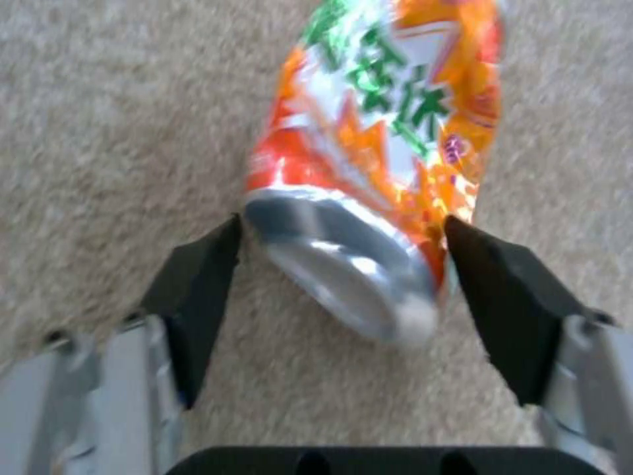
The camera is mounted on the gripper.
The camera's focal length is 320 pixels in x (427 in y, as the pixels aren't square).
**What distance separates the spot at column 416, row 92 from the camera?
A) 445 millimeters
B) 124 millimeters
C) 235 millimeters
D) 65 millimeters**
B

